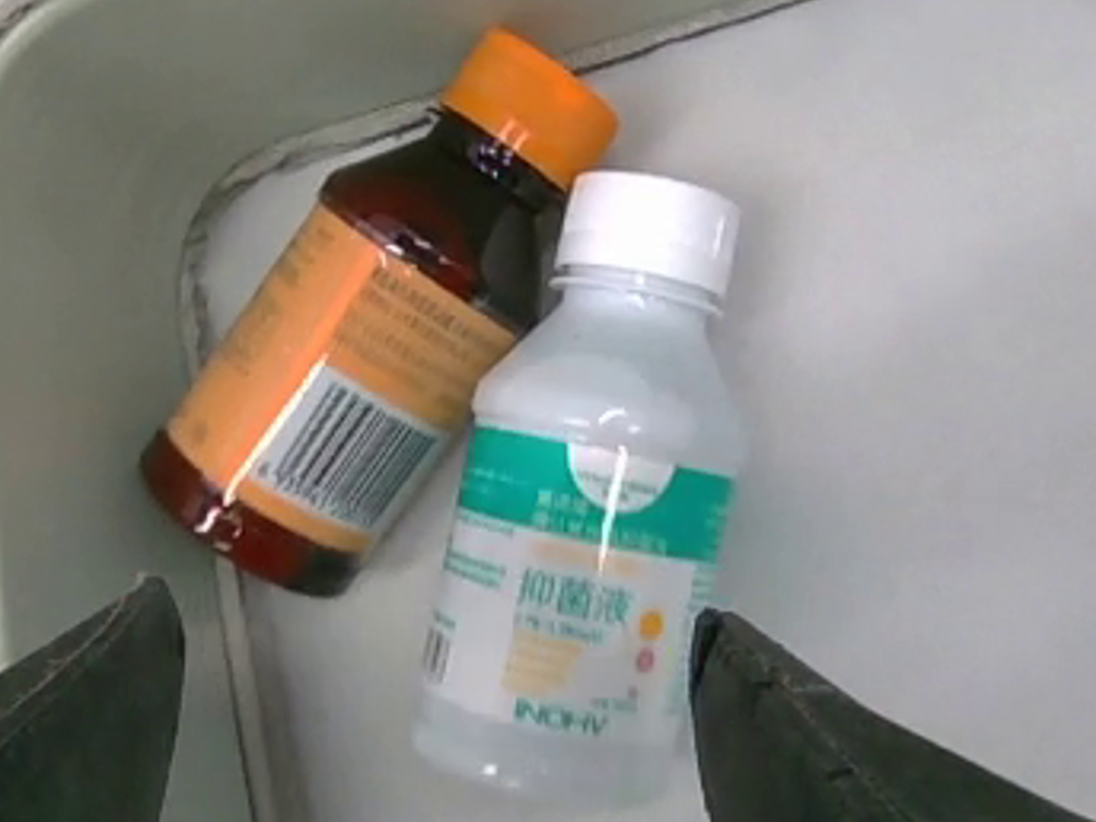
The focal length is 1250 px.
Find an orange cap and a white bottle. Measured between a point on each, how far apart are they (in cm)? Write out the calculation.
Orange cap: pixel (508, 87), depth ~ 20.3 cm
White bottle: pixel (606, 444), depth ~ 19.0 cm
Difference across the image ~ 6.0 cm
Depth difference = 20.3 - 19.0 = 1.3 cm
Distance = sqrt(difference across the image**2 + depth difference**2) = sqrt(6.0**2 + 1.3**2) = 6.1 cm
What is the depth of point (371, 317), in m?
0.202
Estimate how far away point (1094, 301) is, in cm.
21.2
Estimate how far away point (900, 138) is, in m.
0.222
